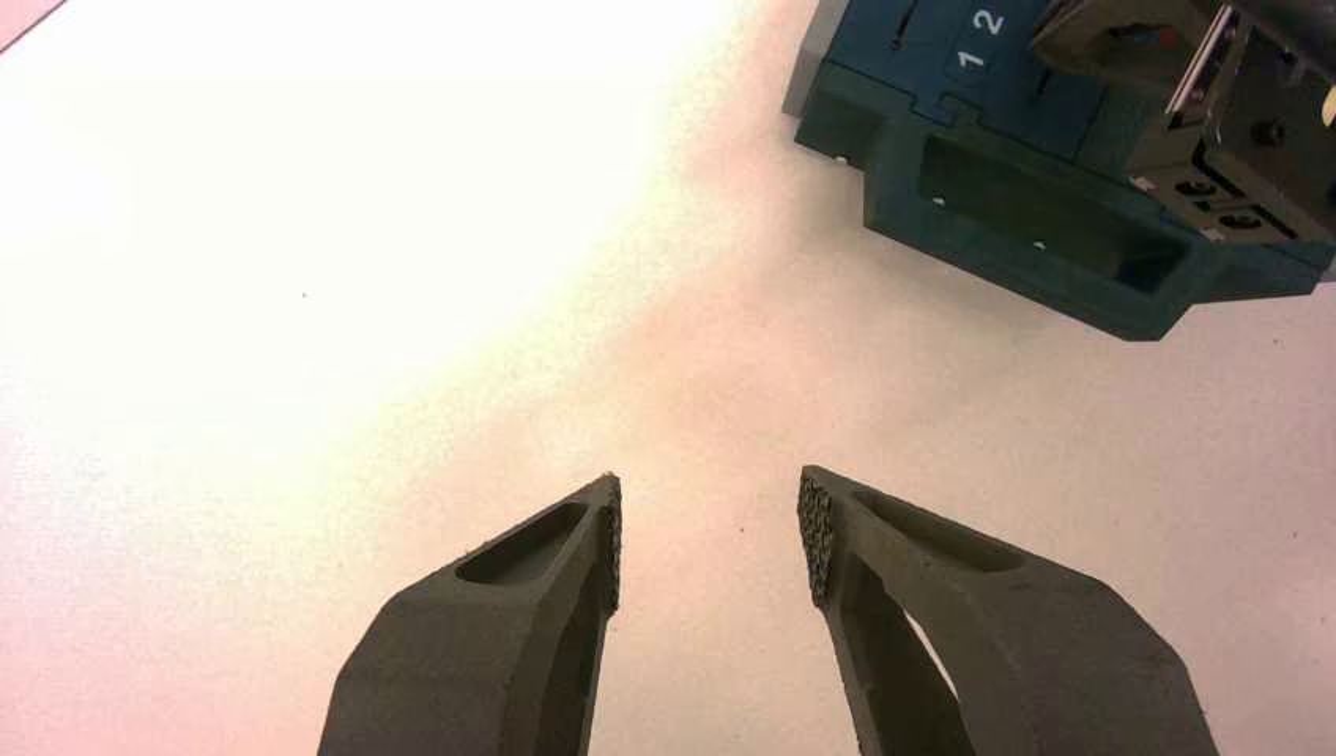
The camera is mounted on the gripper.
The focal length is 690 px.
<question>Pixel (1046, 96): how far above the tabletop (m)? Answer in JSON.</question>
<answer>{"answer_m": 0.085}</answer>
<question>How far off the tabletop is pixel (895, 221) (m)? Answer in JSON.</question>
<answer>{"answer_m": 0.085}</answer>
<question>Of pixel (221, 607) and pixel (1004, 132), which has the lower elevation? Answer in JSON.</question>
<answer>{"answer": "pixel (221, 607)"}</answer>
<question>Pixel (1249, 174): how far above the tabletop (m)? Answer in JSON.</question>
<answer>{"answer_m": 0.201}</answer>
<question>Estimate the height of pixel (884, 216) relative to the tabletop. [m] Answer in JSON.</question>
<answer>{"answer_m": 0.085}</answer>
